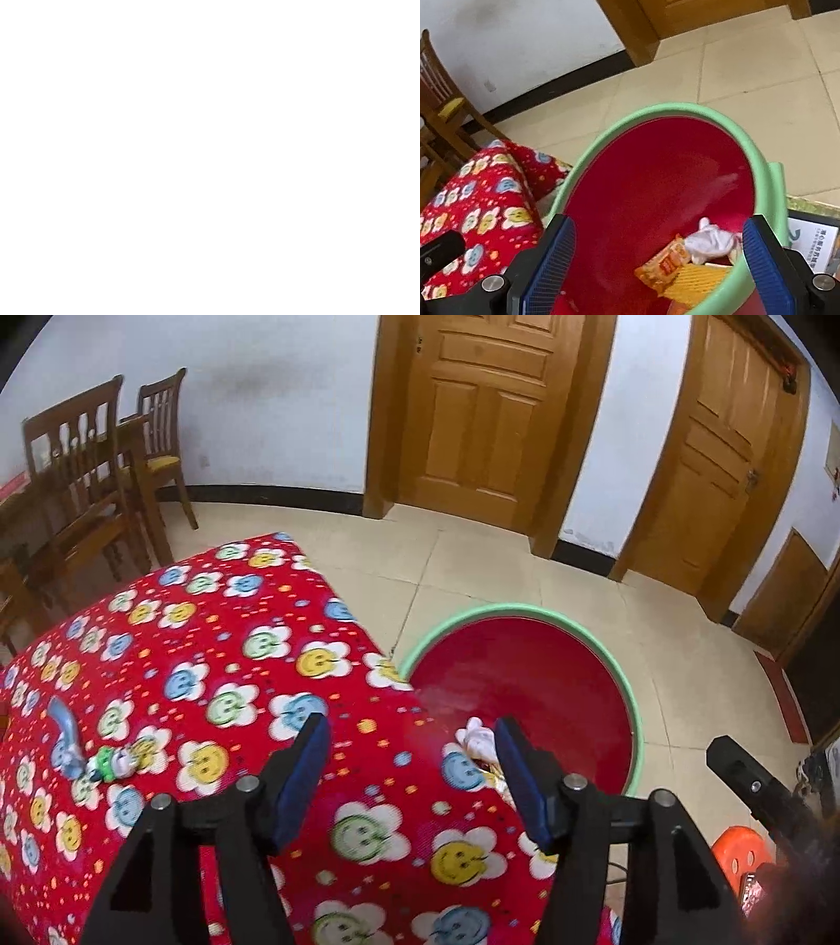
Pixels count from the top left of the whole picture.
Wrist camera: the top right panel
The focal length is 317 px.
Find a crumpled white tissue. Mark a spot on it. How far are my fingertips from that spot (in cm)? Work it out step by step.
Where the fingertips would meet: at (664, 225), depth ≈ 12.9 cm
Crumpled white tissue: at (710, 243), depth ≈ 42.7 cm
Forward = object depth - fingertip depth = 42.7 - 12.9 = 29.8 cm
Right of the fingertips ≈ 6.8 cm
Down from the fingertips ≈ 11.3 cm
Distance = sqrt(forward^2 + right^2 + down^2) = sqrt(29.8^2 + 6.8^2 + 11.3^2) = 32.6 cm
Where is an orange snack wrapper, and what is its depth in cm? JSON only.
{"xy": [667, 264], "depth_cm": 42.9}
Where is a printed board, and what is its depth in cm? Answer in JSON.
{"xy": [817, 238], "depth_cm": 39.6}
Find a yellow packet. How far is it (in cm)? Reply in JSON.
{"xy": [700, 282], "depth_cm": 39.8}
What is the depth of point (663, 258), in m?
0.434
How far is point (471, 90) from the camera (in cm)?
210.9
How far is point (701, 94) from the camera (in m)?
1.294
